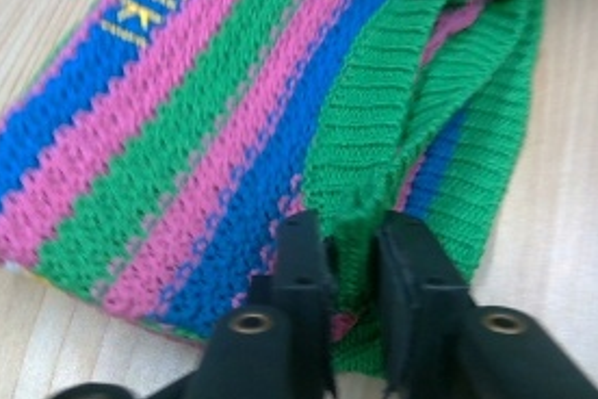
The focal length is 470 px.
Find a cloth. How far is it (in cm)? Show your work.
Pixel: (217, 113)
Opposite edges: (22, 99), (500, 196)
Size in pixels = √((500 − 22)² + (196 − 99)²) = 488 px
True size ≈ 11.3 cm
Depth = focal length × true size / size in pixels = 470 × 11.3 / 488 = 10.9 cm
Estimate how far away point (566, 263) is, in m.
0.12
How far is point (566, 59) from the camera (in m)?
0.14
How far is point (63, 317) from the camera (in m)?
0.13
